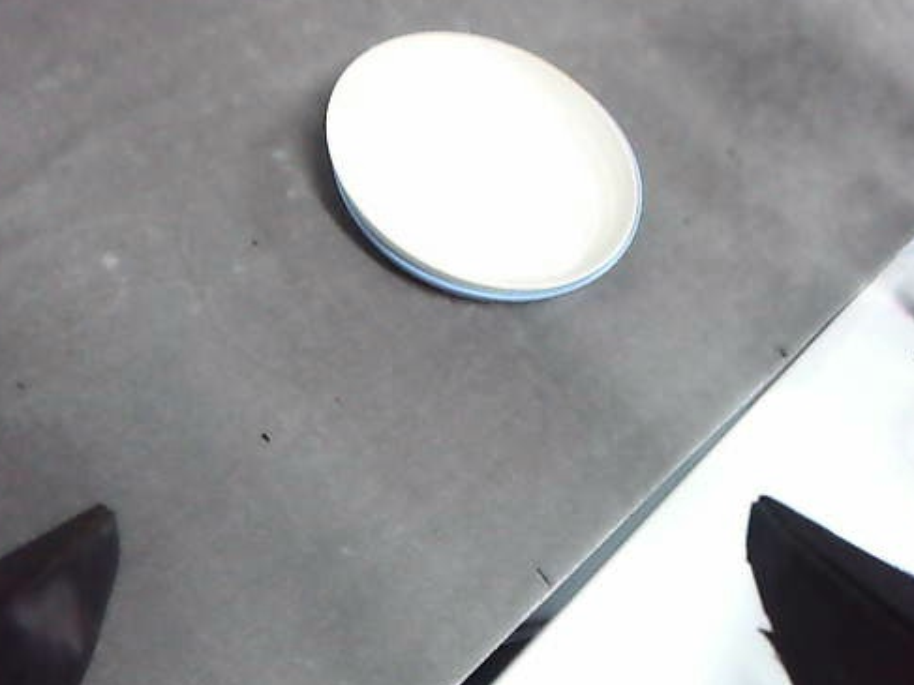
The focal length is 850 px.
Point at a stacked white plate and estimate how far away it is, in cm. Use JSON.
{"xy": [479, 158], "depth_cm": 55.5}
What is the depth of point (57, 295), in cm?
45.9
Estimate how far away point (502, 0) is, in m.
0.653
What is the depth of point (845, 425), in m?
0.510
